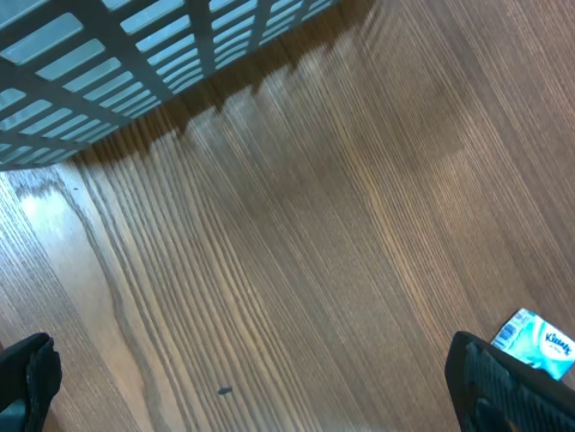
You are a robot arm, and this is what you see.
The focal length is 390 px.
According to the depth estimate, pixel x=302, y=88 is 34 centimetres from the camera.
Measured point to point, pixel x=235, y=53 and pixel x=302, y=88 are 8 centimetres apart.
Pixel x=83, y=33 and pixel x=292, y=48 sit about 24 centimetres from each other.
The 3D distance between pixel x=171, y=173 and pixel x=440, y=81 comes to 25 centimetres.
